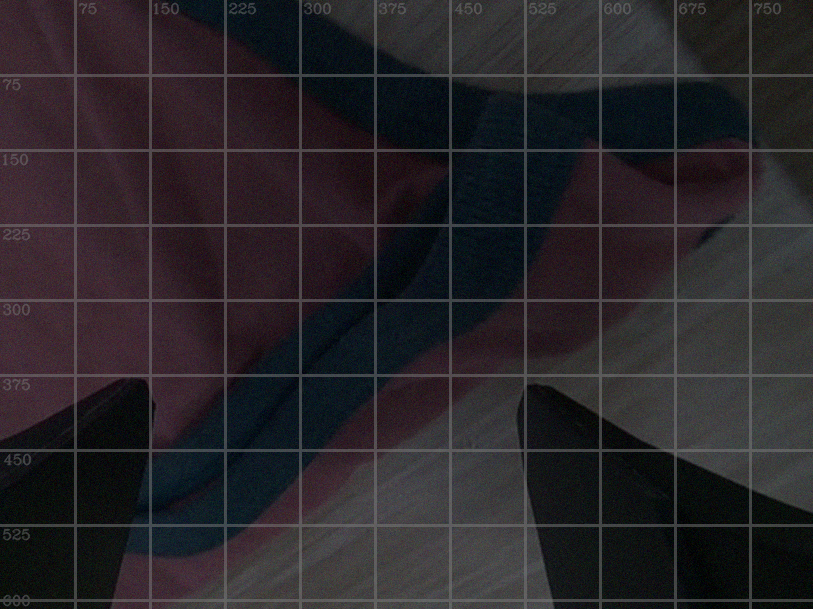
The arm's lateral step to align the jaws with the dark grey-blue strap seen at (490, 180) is 0.029m right.
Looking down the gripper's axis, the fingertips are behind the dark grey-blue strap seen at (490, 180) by 0.019m.
